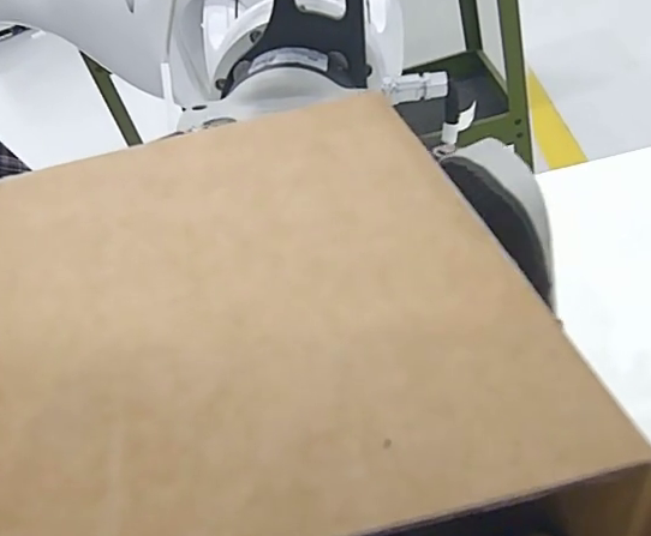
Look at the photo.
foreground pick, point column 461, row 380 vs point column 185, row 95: point column 461, row 380
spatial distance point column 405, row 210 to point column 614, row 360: 329 millimetres
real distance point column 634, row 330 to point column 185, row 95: 320 millimetres
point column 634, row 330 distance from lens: 378 millimetres
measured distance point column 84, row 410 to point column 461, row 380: 47 millimetres
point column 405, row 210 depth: 94 millimetres
